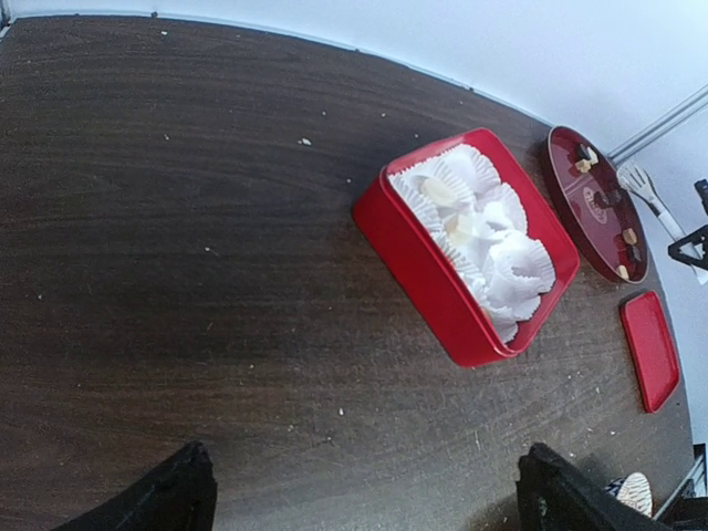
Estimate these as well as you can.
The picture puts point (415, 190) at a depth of 328 mm.
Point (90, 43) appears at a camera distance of 262 mm.
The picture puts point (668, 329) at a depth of 540 mm.
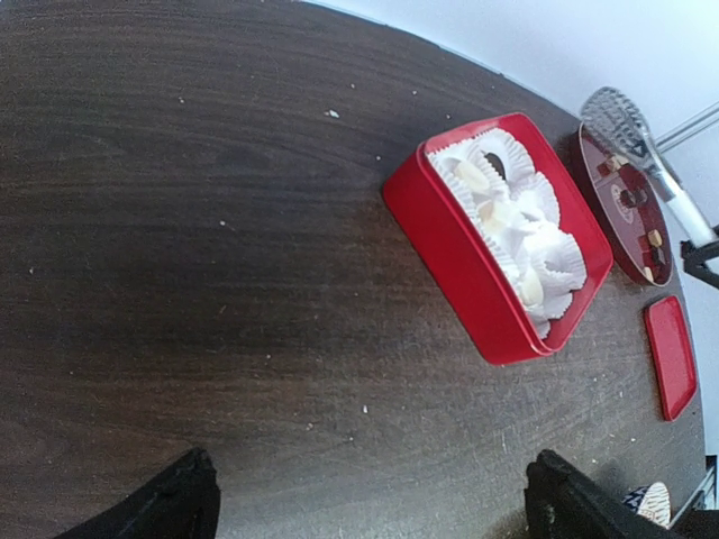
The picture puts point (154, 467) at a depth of 170 mm.
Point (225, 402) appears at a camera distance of 200 mm.
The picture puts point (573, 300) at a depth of 321 mm.
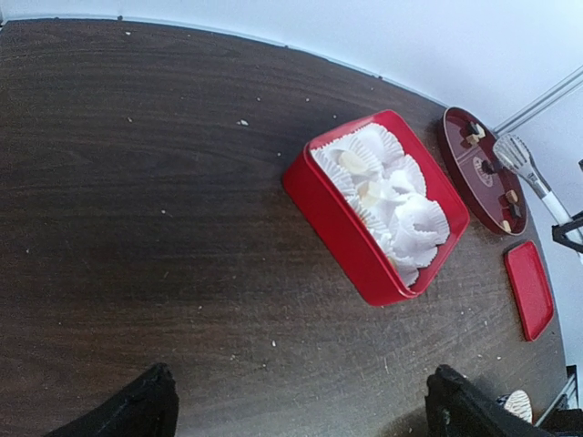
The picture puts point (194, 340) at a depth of 228 mm.
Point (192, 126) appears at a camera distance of 300 mm.
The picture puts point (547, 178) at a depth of 640 mm.
